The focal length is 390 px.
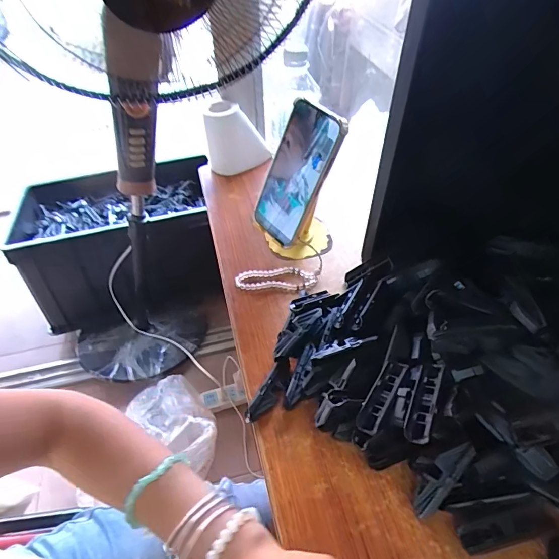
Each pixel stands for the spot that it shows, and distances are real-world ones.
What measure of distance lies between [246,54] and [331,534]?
557 mm

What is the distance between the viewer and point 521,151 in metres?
0.431

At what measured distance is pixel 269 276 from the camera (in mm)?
502

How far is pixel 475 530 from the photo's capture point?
0.300 metres

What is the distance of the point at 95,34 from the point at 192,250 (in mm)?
648

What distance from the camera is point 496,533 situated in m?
0.296

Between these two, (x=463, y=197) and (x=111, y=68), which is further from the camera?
(x=111, y=68)

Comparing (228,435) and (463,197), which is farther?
(228,435)

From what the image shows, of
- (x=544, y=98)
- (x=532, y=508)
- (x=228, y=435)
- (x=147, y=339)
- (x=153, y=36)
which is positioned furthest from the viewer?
(x=147, y=339)

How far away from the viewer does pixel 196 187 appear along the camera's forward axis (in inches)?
52.49

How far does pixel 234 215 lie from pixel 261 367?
26.7 centimetres

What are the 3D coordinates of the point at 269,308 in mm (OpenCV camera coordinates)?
(-13, 35, 470)

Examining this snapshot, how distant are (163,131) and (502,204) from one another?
979 mm

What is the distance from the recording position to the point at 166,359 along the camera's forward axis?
3.382 feet

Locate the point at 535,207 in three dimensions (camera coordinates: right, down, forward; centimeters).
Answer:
(31.9, -9.0, 48.1)

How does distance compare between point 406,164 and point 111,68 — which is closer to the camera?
point 406,164

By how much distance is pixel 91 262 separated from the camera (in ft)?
3.318

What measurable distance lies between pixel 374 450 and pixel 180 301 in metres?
0.949

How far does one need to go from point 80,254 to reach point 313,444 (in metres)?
0.847

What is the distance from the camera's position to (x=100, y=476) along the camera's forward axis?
12.08 inches

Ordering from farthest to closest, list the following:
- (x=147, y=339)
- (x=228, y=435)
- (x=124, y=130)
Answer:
(x=147, y=339) → (x=228, y=435) → (x=124, y=130)

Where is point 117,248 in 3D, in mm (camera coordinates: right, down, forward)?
(-409, -80, 976)

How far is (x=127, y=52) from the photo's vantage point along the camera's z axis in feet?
1.635
